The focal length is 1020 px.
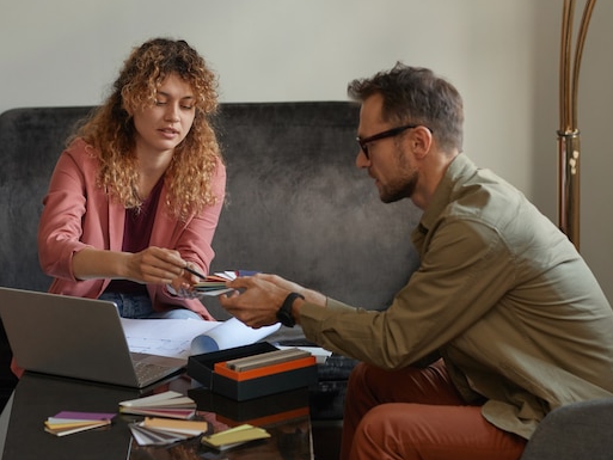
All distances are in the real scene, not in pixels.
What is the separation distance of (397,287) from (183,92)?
1.00m

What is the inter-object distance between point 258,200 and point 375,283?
456 mm

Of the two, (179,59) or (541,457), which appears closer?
(541,457)

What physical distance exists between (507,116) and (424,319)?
1662 millimetres

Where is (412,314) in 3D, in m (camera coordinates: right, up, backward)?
(0.20, -0.16, -1.96)

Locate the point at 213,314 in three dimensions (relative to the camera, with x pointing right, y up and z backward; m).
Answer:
(-0.29, -0.26, -3.18)

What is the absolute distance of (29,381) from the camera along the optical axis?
2110 millimetres

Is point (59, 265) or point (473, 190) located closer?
point (473, 190)

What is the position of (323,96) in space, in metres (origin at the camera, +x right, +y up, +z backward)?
(0.06, 0.45, -3.41)

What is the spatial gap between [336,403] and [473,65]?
130 centimetres

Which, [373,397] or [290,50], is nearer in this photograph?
[373,397]

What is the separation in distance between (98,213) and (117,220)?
0.06 meters

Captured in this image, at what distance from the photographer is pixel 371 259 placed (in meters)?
3.24

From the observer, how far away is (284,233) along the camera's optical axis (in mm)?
3232

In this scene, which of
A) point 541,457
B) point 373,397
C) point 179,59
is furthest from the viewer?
point 179,59

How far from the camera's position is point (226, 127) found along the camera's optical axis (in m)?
3.28

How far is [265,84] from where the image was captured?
3402 millimetres

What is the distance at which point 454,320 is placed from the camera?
6.40ft

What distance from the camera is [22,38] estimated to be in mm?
3370

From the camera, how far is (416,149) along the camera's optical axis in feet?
7.05

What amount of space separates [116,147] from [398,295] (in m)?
1.06

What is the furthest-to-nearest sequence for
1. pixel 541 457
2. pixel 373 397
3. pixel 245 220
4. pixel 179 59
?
pixel 245 220 > pixel 179 59 > pixel 373 397 > pixel 541 457

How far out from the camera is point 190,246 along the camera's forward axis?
2702 millimetres
